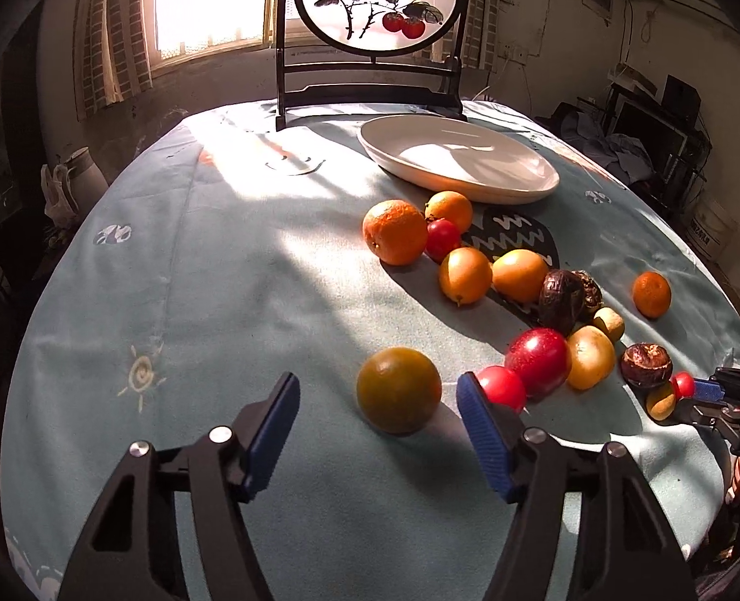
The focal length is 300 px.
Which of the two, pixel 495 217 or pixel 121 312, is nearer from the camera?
pixel 121 312

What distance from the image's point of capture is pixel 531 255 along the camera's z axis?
0.603ft

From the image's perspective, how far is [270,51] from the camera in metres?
0.759

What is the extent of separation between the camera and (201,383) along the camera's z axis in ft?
0.471

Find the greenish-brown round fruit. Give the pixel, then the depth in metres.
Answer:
(398, 390), 0.120 metres

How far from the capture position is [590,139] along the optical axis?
34.23 inches

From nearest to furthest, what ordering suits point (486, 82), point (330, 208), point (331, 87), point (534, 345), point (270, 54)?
point (534, 345) → point (330, 208) → point (331, 87) → point (270, 54) → point (486, 82)

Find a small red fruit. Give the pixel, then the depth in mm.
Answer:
(501, 387), 129 mm

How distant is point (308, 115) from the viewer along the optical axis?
0.479 metres

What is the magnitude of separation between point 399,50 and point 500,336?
1.790ft

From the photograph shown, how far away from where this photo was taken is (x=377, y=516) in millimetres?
108

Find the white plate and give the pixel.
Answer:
(524, 184)

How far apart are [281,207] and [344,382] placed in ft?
0.575

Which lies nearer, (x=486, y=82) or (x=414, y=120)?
(x=414, y=120)

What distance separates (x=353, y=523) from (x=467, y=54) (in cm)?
125.9

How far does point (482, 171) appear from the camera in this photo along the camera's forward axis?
1.097 feet

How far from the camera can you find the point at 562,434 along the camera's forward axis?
0.132 metres

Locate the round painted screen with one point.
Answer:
(377, 18)

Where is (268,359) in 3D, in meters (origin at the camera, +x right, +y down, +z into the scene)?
(-0.057, 0.033, 0.159)

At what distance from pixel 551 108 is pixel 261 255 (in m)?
1.641

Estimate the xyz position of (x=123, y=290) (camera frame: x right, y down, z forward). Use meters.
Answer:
(-0.195, -0.008, 0.178)
